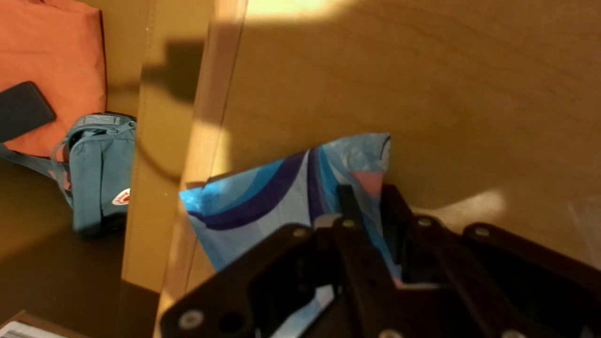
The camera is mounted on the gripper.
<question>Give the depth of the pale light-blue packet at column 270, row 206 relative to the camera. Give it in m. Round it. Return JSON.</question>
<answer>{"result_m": 0.18}</answer>
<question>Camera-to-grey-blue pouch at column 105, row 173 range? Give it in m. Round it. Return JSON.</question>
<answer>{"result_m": 0.50}</answer>
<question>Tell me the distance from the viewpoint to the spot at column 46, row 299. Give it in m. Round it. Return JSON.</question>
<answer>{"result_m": 0.47}</answer>
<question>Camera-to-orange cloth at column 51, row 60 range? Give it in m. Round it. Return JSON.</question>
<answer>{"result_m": 0.50}</answer>
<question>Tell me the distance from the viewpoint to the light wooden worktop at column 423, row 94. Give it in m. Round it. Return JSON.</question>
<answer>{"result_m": 0.15}</answer>
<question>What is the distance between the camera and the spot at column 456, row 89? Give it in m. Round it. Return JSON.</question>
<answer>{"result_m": 0.15}</answer>
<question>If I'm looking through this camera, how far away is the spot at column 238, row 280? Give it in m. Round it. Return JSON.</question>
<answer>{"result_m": 0.10}</answer>
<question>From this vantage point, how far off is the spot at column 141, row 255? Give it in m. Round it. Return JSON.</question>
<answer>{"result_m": 0.34}</answer>
